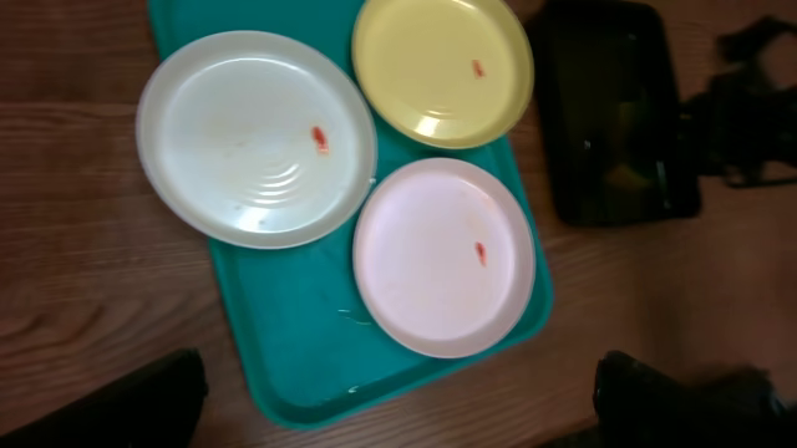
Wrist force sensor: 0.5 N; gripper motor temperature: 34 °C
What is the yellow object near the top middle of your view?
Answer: It is a yellow plate with a small red mark on it.
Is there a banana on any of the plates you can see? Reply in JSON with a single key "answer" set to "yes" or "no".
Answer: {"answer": "no"}
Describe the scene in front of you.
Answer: Three plates, one white, one yellow and one pink, are gathered on a teal tray, and each has a small red mark. The tray rests on a brown wooden surface. A black container sits to the upper right, and dark gripper fingers show at the lower corners.
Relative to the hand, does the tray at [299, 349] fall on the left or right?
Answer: left
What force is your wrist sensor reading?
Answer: 0.5 N
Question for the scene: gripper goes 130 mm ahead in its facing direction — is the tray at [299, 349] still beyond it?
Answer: yes
